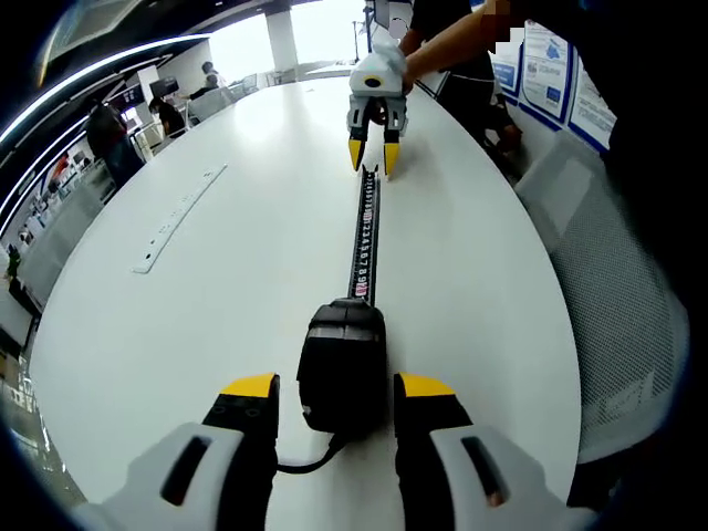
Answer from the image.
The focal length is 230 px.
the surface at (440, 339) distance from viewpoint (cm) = 18.8
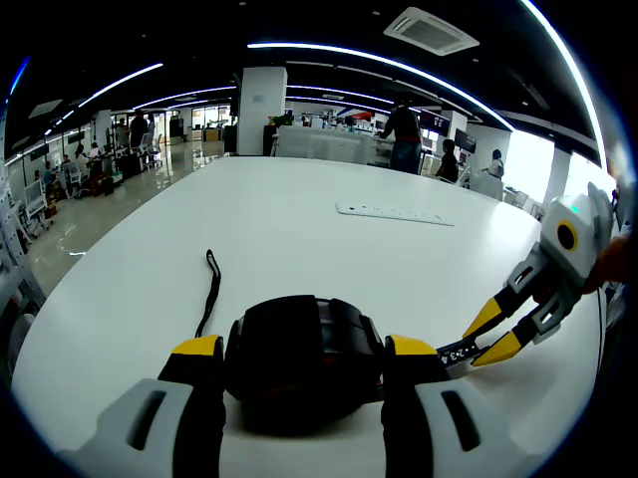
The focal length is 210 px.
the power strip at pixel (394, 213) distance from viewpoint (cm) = 43.2
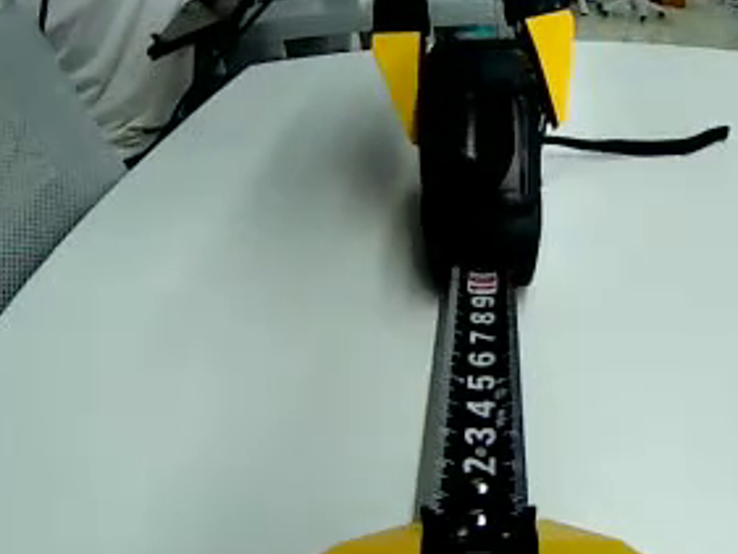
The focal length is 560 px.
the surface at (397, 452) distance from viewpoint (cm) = 16.2
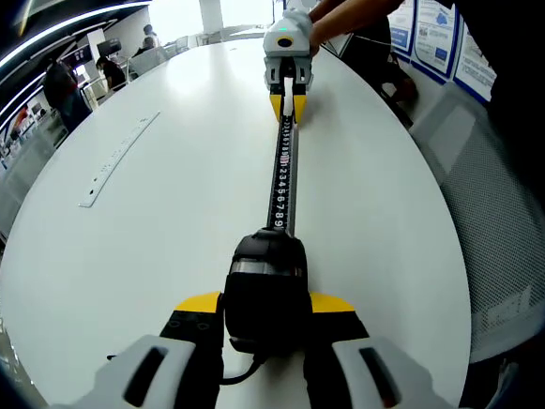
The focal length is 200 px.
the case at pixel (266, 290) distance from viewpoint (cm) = 8.7
